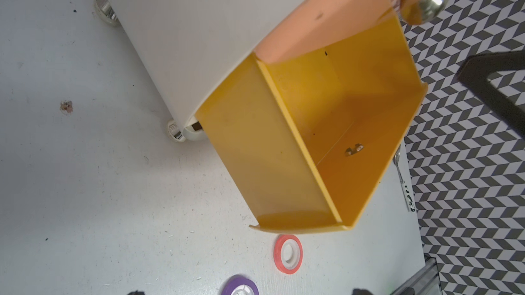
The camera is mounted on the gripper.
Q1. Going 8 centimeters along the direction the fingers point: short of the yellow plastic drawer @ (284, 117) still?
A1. no

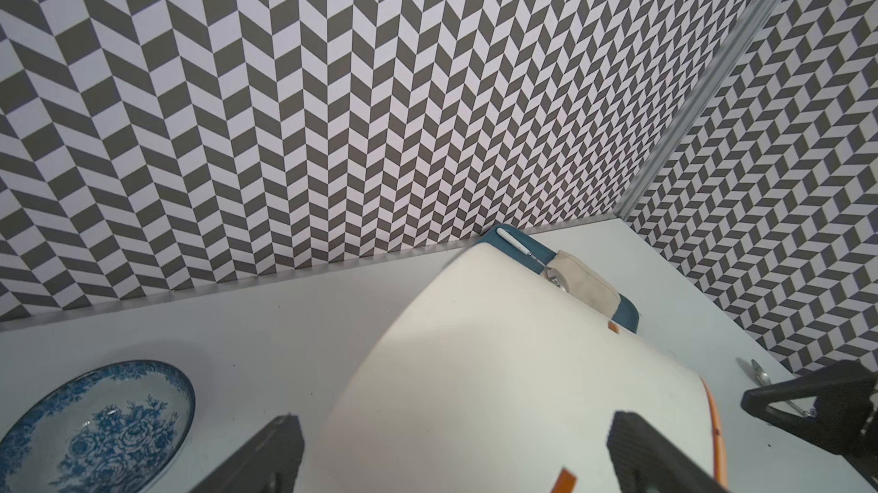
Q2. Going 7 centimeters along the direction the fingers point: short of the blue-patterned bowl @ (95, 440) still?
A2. yes

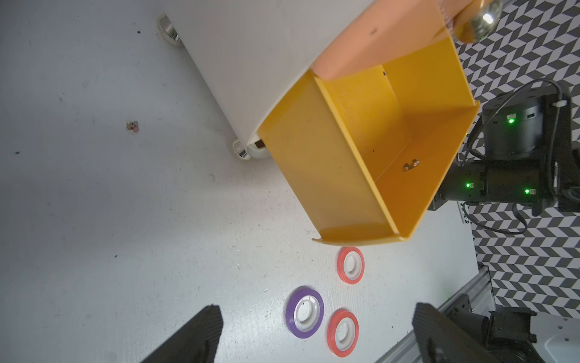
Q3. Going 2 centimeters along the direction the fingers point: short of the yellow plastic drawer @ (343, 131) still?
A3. yes

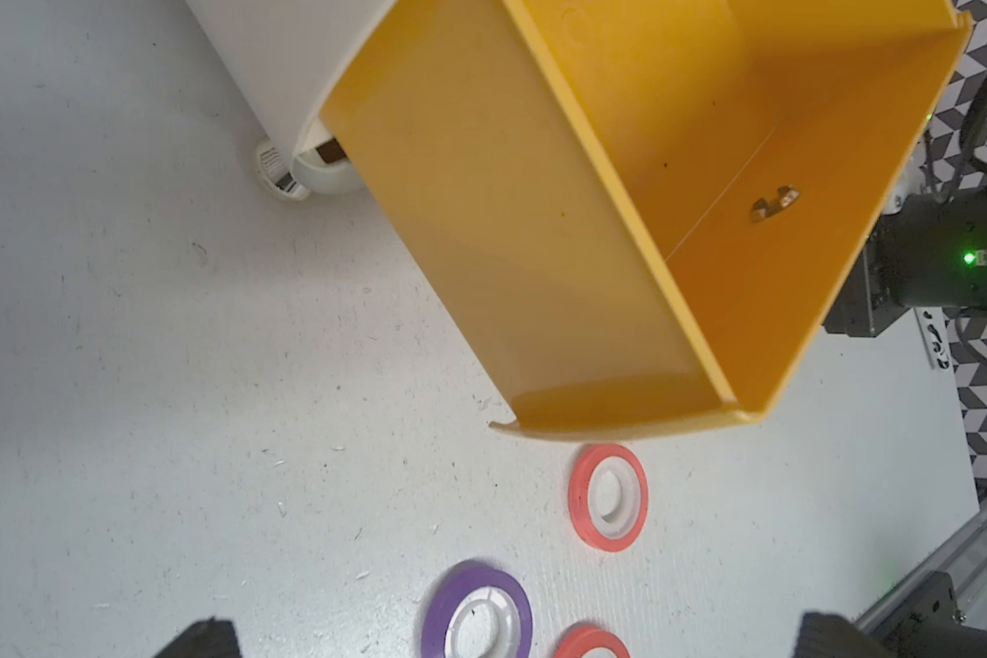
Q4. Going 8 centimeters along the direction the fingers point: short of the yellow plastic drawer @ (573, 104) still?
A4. no

